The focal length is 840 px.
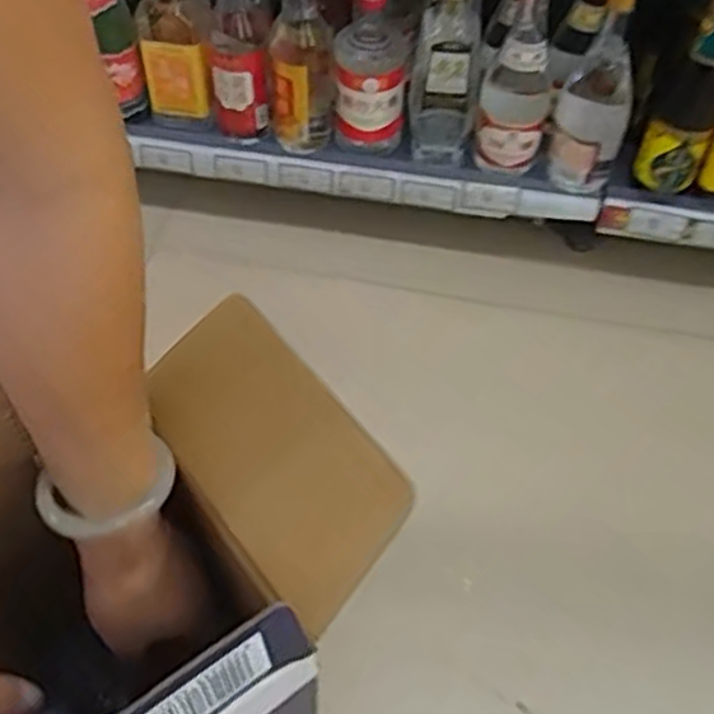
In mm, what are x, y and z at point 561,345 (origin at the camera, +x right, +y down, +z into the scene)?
(245, -19, 1021)

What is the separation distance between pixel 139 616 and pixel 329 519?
0.14 meters

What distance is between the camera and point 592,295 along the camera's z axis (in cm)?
101.8

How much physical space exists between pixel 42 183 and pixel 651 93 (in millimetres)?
780

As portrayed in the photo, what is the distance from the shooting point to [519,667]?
0.78 metres

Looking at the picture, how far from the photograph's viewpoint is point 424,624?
79.9 cm

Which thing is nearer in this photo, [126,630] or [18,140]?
[18,140]

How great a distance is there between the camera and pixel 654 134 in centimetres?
86.8

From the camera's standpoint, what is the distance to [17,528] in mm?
525

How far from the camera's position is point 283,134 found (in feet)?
3.03

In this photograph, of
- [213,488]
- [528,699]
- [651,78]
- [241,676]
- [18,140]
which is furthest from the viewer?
[651,78]

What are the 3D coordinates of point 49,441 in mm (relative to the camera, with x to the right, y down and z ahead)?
(-151, 38, 425)

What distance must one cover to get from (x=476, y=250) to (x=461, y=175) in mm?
127

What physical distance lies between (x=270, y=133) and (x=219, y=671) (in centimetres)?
70.1

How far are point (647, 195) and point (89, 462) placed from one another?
0.70 meters

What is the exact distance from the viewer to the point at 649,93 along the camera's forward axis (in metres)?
0.90

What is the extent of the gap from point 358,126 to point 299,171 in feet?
0.30

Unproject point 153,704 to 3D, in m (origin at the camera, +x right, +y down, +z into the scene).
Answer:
(-0.077, 0.128, 0.346)

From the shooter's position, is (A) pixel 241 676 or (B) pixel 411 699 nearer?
(A) pixel 241 676

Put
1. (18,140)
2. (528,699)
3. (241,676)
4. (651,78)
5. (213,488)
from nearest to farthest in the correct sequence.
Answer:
(18,140) < (241,676) < (213,488) < (528,699) < (651,78)

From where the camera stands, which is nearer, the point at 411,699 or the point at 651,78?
the point at 411,699

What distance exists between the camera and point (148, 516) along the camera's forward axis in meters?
0.48

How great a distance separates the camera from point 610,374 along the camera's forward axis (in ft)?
3.30
